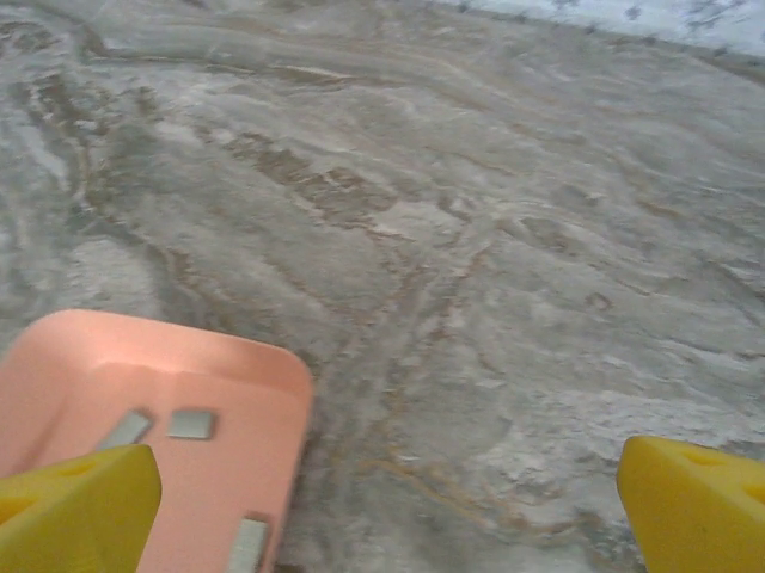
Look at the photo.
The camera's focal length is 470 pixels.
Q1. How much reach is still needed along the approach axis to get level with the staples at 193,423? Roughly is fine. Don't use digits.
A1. Eleven centimetres

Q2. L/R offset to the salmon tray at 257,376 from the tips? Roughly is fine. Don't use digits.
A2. Six centimetres to the left

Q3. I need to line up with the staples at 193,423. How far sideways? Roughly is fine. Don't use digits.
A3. Nine centimetres to the left

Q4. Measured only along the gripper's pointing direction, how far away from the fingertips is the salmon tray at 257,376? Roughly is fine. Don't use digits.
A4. Twelve centimetres

